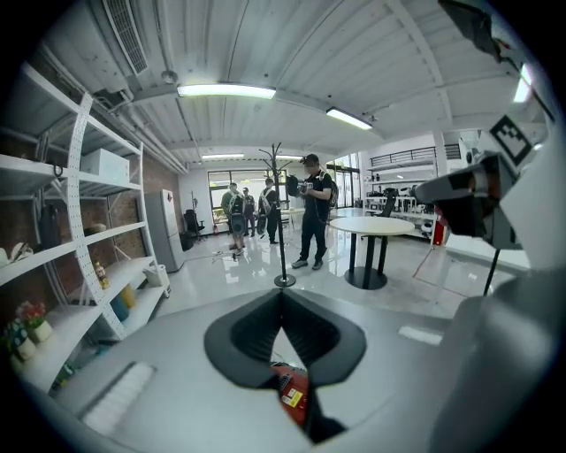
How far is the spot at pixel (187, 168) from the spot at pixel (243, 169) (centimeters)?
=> approx 203.7 centimeters
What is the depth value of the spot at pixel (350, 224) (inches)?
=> It's 54.6 inches away.
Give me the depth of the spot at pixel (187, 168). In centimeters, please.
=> Looks like 392.4 centimeters.
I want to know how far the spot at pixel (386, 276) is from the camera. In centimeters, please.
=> The camera is 144.9 centimeters from the spot at pixel (386, 276).
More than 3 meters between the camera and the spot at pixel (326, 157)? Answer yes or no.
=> yes
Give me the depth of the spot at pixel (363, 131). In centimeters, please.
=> I'd say 275.1 centimeters.
